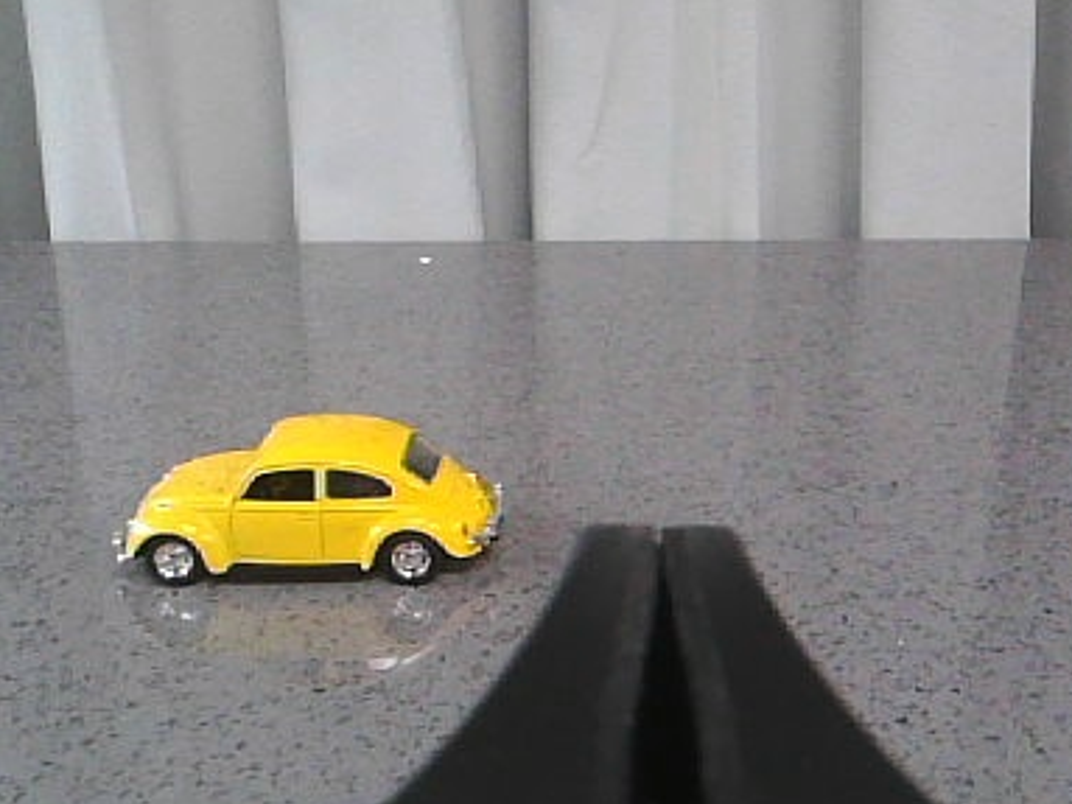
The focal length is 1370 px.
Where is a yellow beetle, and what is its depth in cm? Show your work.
Pixel: (340, 486)
Opposite edges: (144, 500), (502, 500)
Size in pixels = 502 − 144 = 358 px
Real size ≈ 10.5 cm
Distance from the camera = focal length × real size ÷ size in pixels = 1370 × 10.5 ÷ 358 = 40.2 cm
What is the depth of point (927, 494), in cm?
46.4
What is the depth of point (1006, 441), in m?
0.508
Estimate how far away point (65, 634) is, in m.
0.380
